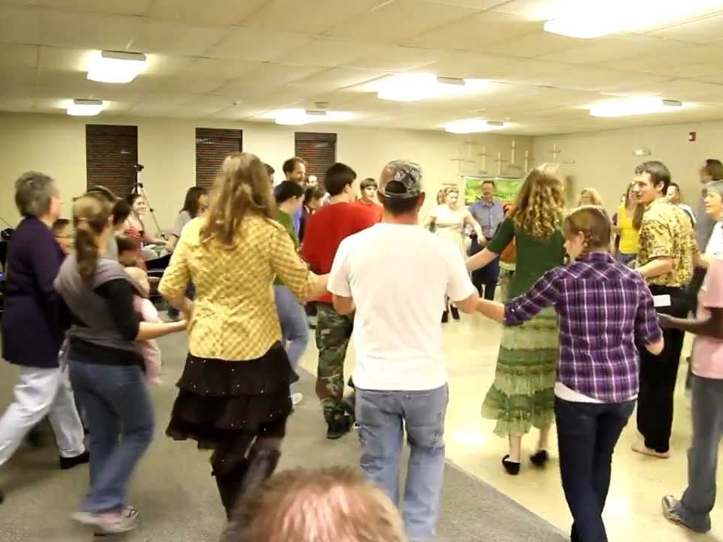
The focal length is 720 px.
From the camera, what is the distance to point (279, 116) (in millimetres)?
10762

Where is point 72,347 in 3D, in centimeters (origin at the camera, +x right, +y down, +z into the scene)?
(-113, 30, 287)

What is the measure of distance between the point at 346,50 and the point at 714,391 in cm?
384

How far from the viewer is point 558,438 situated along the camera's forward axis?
2.62m

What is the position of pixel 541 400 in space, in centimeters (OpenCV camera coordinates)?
(90, 64, 356)

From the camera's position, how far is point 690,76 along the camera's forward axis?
643cm

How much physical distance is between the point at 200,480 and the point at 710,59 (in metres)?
4.85

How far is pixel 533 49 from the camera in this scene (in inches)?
208

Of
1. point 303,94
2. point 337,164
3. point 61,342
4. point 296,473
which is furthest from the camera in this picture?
point 303,94

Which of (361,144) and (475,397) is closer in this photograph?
(475,397)

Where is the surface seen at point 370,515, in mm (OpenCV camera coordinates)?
(9, 248, 731)

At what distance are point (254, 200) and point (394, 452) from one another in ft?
3.30

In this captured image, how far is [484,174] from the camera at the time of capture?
45.5ft

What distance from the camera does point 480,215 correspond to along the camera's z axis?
932 cm

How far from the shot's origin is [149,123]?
446 inches

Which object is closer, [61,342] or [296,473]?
[296,473]

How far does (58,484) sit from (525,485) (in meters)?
2.31

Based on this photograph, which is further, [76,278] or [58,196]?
[58,196]

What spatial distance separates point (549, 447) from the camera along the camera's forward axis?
4.05 metres

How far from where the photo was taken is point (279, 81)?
7.23m

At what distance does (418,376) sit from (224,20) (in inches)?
121

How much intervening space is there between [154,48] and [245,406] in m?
3.84

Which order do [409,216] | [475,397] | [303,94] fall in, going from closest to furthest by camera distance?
1. [409,216]
2. [475,397]
3. [303,94]
